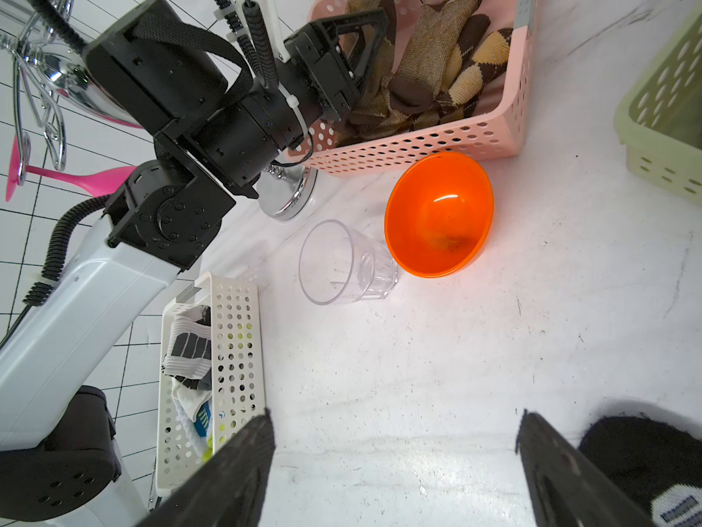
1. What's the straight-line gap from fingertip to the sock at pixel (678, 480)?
Approximately 224 millimeters
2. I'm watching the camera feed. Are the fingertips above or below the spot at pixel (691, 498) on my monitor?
Above
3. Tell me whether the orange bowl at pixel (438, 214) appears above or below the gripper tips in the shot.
Above
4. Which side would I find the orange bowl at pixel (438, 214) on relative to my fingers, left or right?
Right
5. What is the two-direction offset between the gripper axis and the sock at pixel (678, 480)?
Right by 185 millimeters / down by 115 millimeters
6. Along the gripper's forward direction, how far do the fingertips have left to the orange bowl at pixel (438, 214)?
Approximately 243 millimeters
